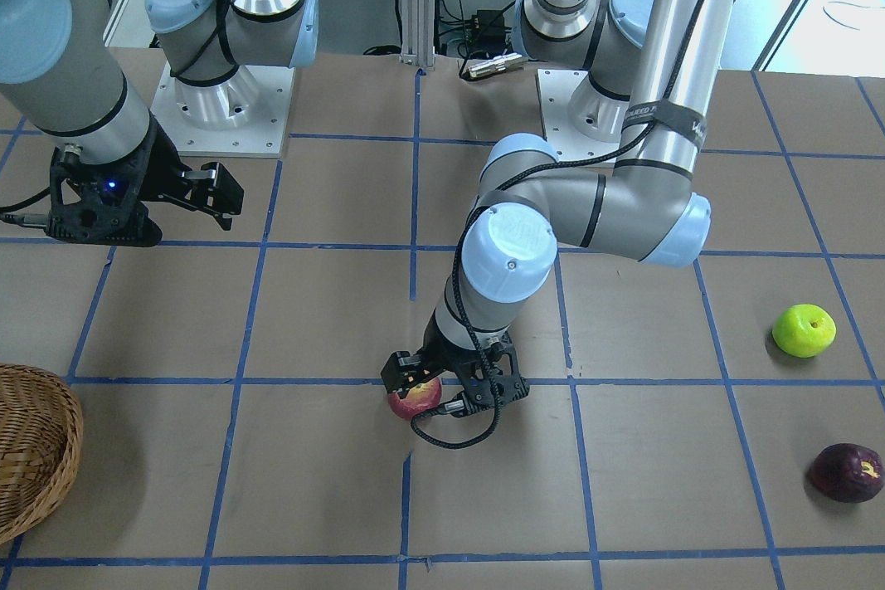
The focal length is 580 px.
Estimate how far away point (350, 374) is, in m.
0.857
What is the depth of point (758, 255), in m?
0.994
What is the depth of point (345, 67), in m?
1.176
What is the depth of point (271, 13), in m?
0.882
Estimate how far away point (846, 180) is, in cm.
109.3
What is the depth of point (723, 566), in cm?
74.7
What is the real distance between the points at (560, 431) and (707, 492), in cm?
21.5
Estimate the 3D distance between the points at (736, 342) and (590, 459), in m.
0.314
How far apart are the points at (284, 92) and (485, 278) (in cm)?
82.7
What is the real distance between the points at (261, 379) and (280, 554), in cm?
24.2
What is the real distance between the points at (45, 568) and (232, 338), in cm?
35.7
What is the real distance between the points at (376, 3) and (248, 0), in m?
1.656
